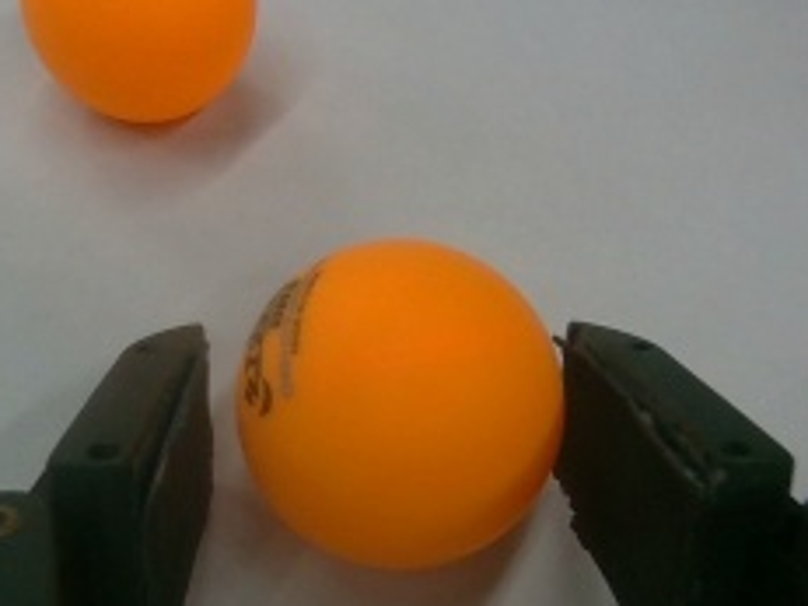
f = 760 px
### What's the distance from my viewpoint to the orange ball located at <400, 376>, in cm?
That's 6.8 cm.

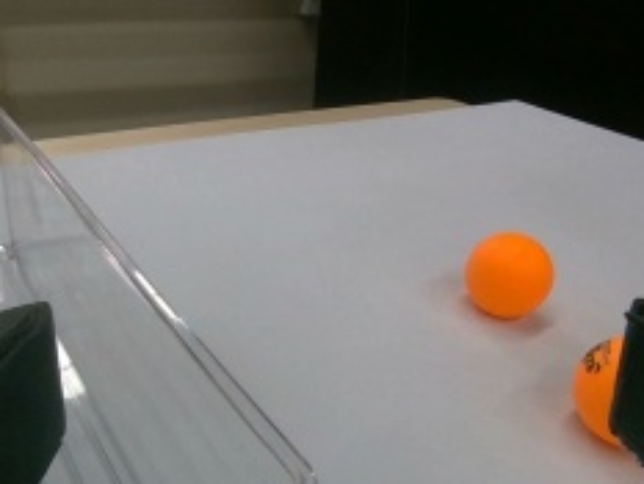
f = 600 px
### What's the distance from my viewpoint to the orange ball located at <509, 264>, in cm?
That's 27.0 cm.

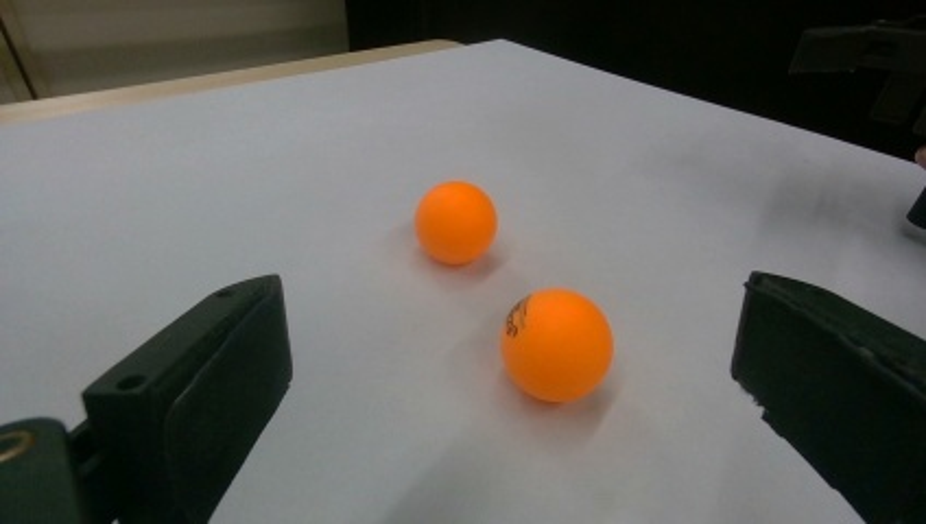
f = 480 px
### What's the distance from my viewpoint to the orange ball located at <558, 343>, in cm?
That's 15.4 cm.

